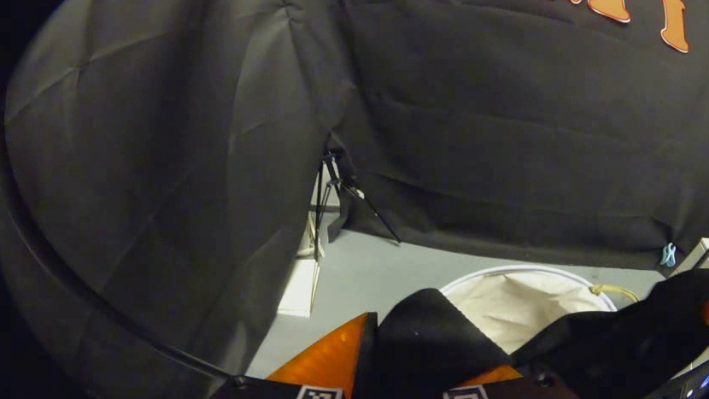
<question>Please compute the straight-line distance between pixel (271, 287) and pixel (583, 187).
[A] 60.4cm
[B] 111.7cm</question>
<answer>[B] 111.7cm</answer>
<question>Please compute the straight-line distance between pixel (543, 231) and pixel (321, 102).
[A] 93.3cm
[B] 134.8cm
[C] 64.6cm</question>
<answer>[A] 93.3cm</answer>
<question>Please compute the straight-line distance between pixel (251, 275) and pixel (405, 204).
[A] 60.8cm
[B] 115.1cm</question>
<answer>[A] 60.8cm</answer>
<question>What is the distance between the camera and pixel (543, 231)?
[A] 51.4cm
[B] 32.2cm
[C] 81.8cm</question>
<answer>[C] 81.8cm</answer>
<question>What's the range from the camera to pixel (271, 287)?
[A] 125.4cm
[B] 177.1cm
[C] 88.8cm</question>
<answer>[C] 88.8cm</answer>
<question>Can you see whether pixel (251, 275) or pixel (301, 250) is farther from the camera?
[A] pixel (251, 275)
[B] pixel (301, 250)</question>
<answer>[B] pixel (301, 250)</answer>
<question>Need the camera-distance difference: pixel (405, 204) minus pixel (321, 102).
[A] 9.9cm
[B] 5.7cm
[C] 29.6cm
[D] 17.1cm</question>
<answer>[D] 17.1cm</answer>
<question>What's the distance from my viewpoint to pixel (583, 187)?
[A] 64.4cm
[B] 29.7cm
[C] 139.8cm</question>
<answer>[A] 64.4cm</answer>
